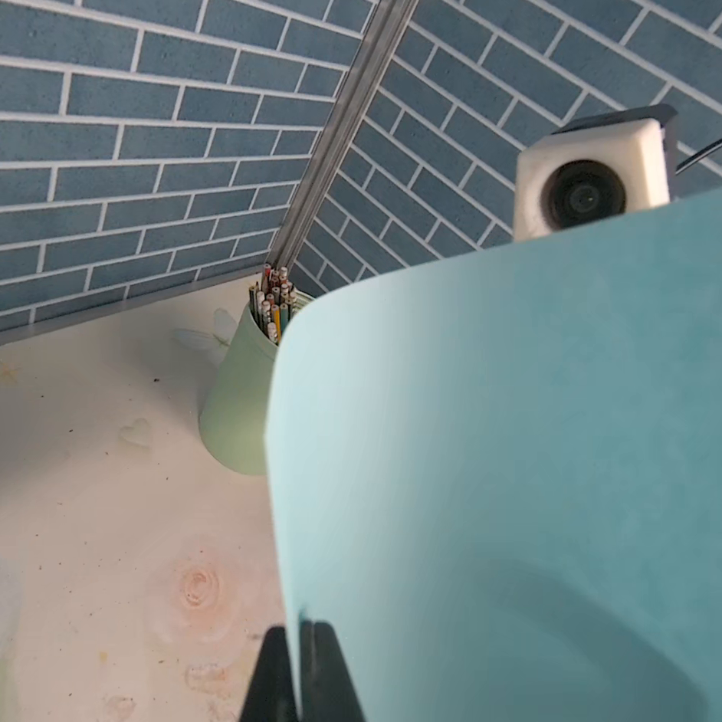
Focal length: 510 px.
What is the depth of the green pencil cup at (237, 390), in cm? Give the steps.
Real size ~ 16.0 cm
Edges: (230, 468), (245, 309)
Size in pixels = sqrt((245 - 230)**2 + (468 - 309)**2) = 160 px
Distance from the camera = focal length * real size / size in pixels = 510 * 16.0 / 160 = 51.0 cm
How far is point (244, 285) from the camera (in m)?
0.77
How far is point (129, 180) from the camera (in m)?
0.54
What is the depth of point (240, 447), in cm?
51.4
